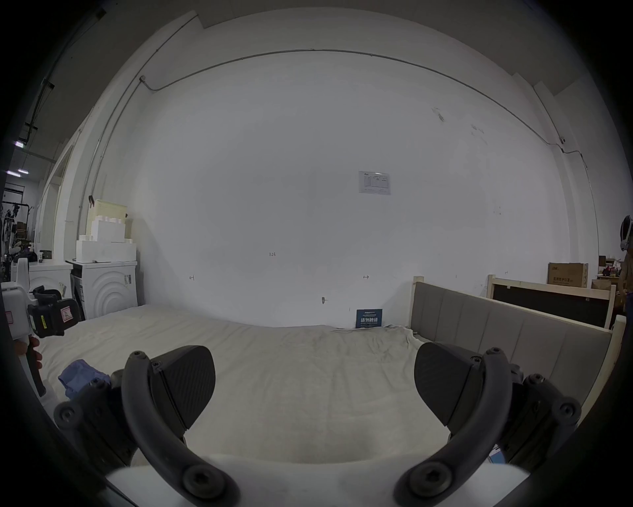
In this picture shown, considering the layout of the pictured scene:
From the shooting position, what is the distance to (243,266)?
1193mm

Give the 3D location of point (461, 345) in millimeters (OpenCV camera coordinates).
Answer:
(577, 365, 543)

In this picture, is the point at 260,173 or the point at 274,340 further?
the point at 260,173

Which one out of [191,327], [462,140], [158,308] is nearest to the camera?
[191,327]

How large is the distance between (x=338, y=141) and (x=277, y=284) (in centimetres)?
109.0

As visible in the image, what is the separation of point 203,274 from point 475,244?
2.129m

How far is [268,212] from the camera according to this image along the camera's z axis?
1197mm

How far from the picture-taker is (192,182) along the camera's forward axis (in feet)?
3.979

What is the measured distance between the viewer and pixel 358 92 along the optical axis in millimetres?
1196

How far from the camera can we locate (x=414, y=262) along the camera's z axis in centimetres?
117.3

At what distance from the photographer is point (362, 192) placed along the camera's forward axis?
1.189m

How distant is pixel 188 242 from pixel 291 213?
83.1cm

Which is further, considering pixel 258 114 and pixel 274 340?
pixel 258 114

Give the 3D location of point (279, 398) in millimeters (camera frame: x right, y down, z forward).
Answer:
(-117, 453, 468)

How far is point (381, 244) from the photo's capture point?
3.874ft

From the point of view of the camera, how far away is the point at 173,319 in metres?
0.944

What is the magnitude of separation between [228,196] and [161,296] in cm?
103.1

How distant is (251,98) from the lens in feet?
3.972

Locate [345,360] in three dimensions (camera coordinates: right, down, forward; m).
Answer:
(0.121, 0.459, 0.721)

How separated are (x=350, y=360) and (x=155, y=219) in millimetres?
1806

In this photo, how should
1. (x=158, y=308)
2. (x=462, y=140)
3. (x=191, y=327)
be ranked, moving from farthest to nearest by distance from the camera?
1. (x=462, y=140)
2. (x=158, y=308)
3. (x=191, y=327)

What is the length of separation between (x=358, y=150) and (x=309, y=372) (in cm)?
136.0
